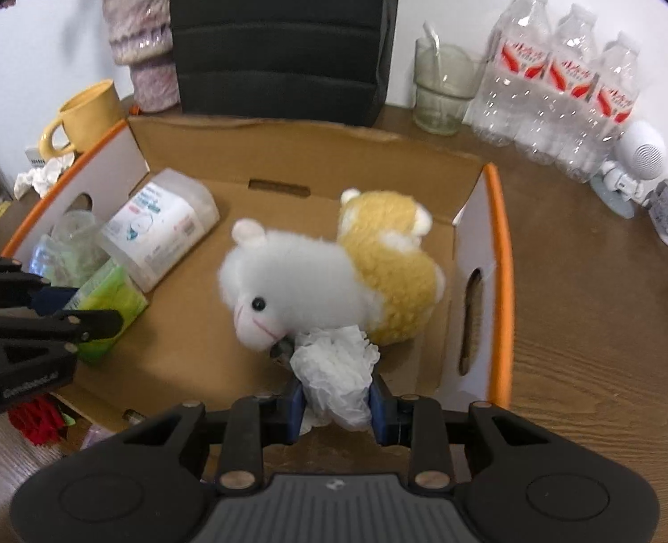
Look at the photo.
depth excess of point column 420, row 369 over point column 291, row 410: 10 cm
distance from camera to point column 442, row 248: 25 cm
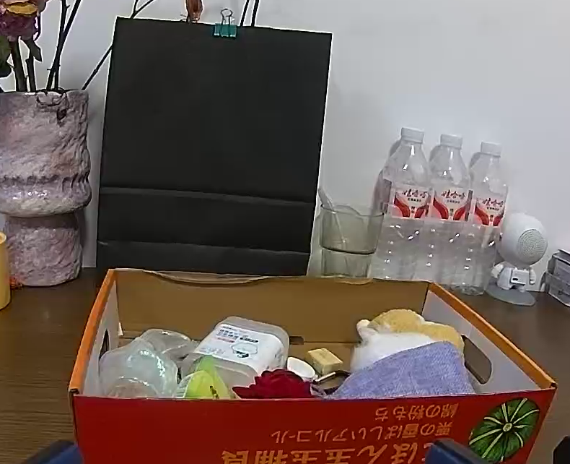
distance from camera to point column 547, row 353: 58 cm
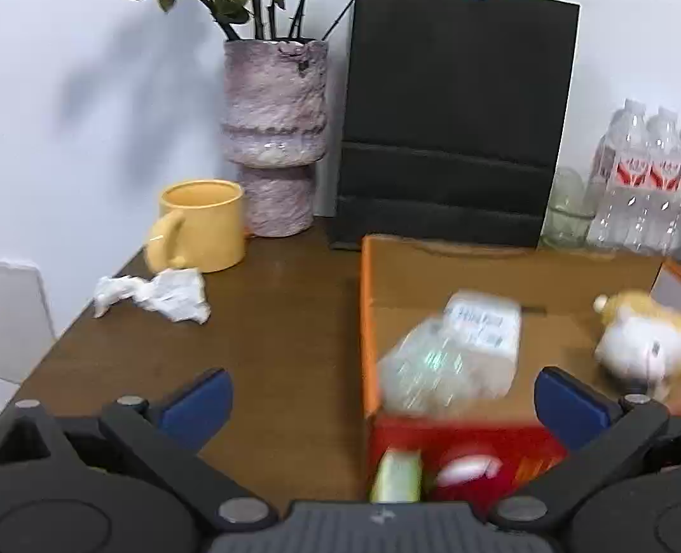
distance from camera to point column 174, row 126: 64 cm
